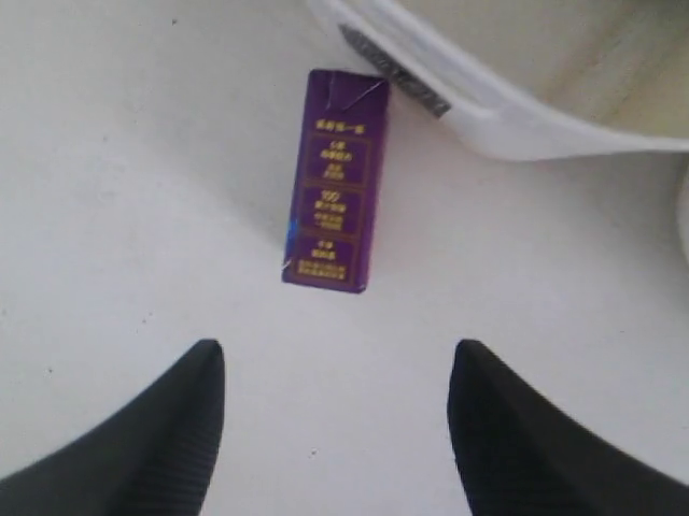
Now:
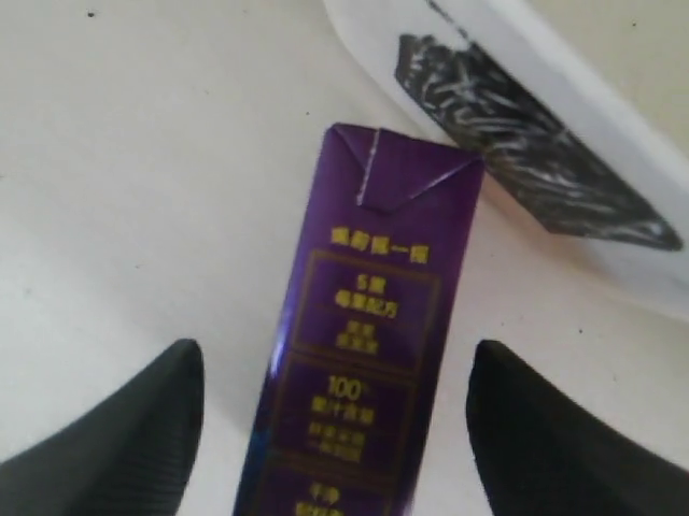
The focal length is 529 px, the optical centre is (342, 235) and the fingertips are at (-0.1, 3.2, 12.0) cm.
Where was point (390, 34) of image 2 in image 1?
[334, 23]
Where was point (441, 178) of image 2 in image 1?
[367, 92]
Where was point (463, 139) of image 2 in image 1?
[384, 72]
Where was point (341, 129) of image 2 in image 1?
[316, 71]
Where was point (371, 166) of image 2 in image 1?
[332, 89]
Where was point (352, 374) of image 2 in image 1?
[333, 189]
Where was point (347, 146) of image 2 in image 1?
[320, 80]
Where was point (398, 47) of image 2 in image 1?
[339, 30]
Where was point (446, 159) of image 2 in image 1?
[368, 82]
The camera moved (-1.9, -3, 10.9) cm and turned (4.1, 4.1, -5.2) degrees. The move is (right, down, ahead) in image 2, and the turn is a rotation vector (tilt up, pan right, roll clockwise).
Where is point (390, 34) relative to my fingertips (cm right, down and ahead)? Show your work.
In image 1: (334, 23)
Lens distortion: small
With the camera's turn undone = (334, 23) rotated by (-4.1, -4.1, 5.2) degrees = (314, 64)
Shift in x = 314 - 390 = -76 px
Pixels from centre = 314 - 342 = -28 px
Depth = (focal length * move right - pixels from centre * move ahead) / shift = (529 * (-1.9) - (-28) * 10.9) / (-76) = (-1005.1 - (-305.2)) / (-76) = -699.9 / (-76) = 9.2 cm
Right of the camera = (x - centre x) * depth / focal length = (390 - 342) * 9.2 / 529 = 0.8 cm
Down from the camera = (y - centre y) * depth / focal length = (34 - 235) * 9.2 / 529 = -3.5 cm
Offset = (right, down, depth) - fingertips = (0.8, -3.5, 9.2) - (-0.1, 3.2, 12.0) = (0.9, -6.7, -2.8) cm
Is that point where the fingertips would close? no
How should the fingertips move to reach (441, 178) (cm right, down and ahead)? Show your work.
In image 1: (367, 92)
Lens distortion: small
With the camera's turn undone = (367, 92) rotated by (-4.1, -4.1, 5.2) degrees = (340, 133)
Shift in x = 340 - 441 = -101 px
Pixels from centre = 340 - 342 = -2 px
Depth = (focal length * move right - pixels from centre * move ahead) / shift = (529 * (-1.9) - (-2) * 10.9) / (-101) = (-1005.1 - (-21.8)) / (-101) = -983.3 / (-101) = 9.7 cm
Right of the camera = (x - centre x) * depth / focal length = (441 - 342) * 9.7 / 529 = 1.8 cm
Down from the camera = (y - centre y) * depth / focal length = (178 - 235) * 9.7 / 529 = -1.0 cm
Offset = (right, down, depth) - fingertips = (1.8, -1.0, 9.7) - (-0.1, 3.2, 12.0) = (1.9, -4.2, -2.3) cm
Is that point where the fingertips would close? no
